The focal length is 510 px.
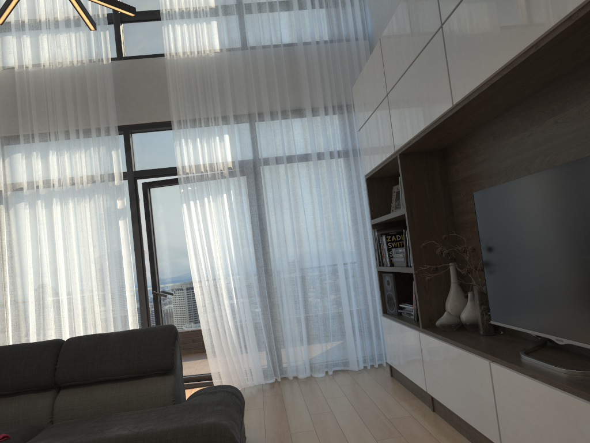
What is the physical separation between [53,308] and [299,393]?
7.29ft

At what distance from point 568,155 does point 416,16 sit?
113cm

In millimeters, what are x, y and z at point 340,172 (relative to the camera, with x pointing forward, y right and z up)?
(4830, 433, 460)

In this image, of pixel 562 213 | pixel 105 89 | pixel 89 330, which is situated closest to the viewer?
pixel 562 213

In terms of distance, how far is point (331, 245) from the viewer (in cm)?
473

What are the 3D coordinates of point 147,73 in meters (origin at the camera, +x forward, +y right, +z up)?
(4.81, -1.38, 1.39)

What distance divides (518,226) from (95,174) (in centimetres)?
358

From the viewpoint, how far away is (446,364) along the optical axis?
2860mm

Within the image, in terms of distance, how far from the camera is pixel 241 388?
413 centimetres

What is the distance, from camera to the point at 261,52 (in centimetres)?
471

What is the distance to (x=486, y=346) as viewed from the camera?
2.53 metres

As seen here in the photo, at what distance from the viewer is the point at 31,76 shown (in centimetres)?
453

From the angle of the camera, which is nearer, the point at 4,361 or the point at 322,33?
the point at 4,361

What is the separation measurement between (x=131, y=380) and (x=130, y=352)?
15 cm

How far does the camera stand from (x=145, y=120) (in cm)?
477

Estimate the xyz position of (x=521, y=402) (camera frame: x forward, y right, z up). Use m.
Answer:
(2.06, 0.91, -0.73)

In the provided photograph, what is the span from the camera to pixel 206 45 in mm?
4791

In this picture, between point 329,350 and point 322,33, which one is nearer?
point 329,350

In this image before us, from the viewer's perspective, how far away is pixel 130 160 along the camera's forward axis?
479cm

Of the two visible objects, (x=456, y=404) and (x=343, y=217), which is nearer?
(x=456, y=404)

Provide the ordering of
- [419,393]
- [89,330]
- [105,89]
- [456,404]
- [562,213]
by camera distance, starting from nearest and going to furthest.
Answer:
[562,213]
[456,404]
[419,393]
[89,330]
[105,89]

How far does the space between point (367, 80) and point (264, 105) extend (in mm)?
1149

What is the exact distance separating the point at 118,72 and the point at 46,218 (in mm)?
1499
